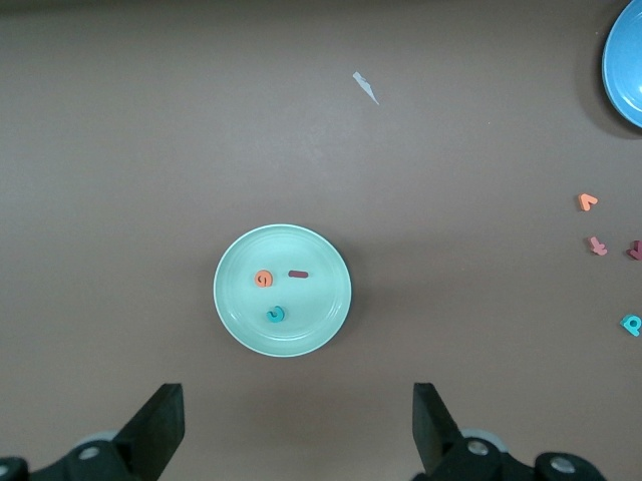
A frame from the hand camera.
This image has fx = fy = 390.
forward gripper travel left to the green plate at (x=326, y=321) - 0.408 m
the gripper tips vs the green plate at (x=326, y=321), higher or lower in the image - Lower
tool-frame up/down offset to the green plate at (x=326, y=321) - Down 0.087 m
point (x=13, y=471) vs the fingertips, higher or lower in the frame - Lower
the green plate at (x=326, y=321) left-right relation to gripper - Right
